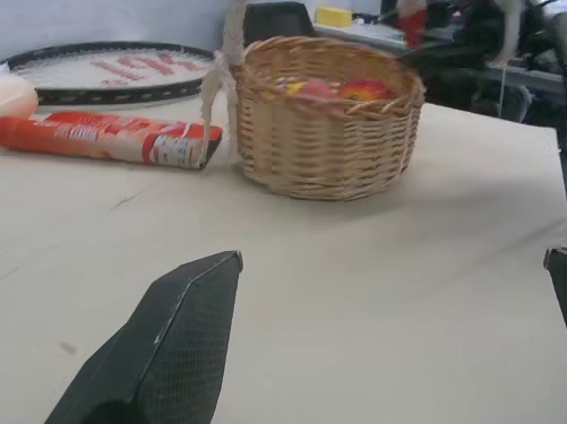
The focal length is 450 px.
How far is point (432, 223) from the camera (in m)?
0.413
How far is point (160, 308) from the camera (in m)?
0.069
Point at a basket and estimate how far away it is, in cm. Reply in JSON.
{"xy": [305, 146], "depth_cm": 38.9}
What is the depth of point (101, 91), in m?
0.567
